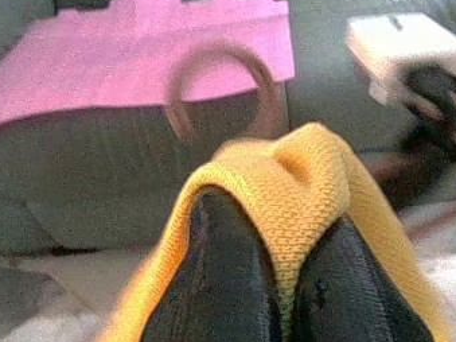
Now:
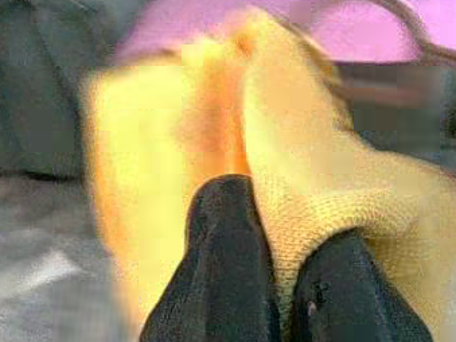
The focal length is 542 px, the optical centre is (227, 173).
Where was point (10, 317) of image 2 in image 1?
out of view
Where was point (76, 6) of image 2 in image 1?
out of view
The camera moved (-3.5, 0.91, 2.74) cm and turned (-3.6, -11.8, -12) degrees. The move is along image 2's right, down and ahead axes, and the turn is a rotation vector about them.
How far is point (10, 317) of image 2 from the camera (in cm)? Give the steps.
Same point in image 1: out of view, so can't triangulate
Depth ≈ 108.9 cm
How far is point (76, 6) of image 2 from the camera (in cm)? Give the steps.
Same point in image 1: out of view, so can't triangulate
Depth ≈ 97.0 cm
